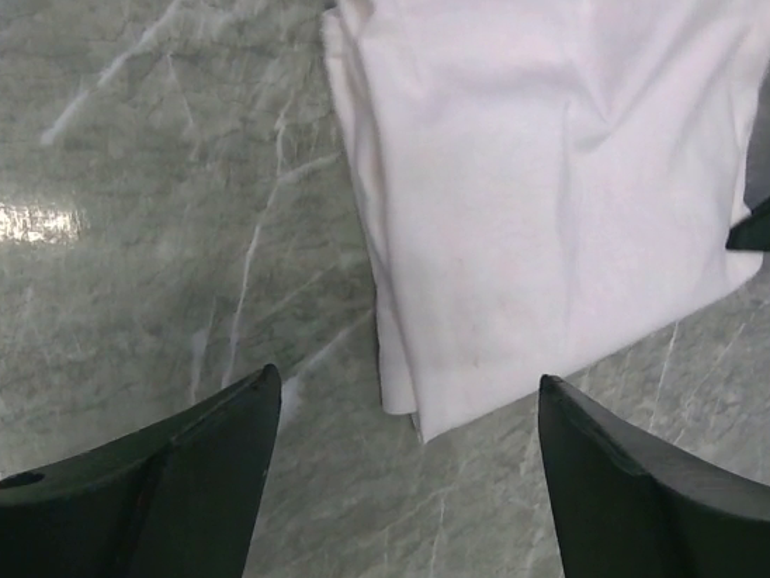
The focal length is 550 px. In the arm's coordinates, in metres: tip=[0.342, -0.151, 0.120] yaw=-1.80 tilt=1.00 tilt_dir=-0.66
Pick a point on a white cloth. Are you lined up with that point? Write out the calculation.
White cloth: at (545, 139)
Where the gripper would land if it went straight down: (283, 355)
Gap right in the image ≈ 0.113 m
Gap up in the image ≈ 0.103 m
Image right, in the arm's axes = (cos(yaw), sin(yaw)) = (cos(-1.80), sin(-1.80)) = (-0.227, -0.974)
Image up, in the arm's axes = (-sin(yaw), cos(yaw)) = (0.974, -0.227)
Move = gap right * image right + gap up * image up = 0.113 * (-0.227, -0.974) + 0.103 * (0.974, -0.227) = (0.075, -0.133) m
Goal = tip + move = (0.342, -0.151) + (0.075, -0.133) = (0.417, -0.284) m
Distance to move = sqrt(0.075^2 + (-0.133)^2) = 0.153 m
Lined up (within 0.02 m)? 0.153 >= 0.02, so no
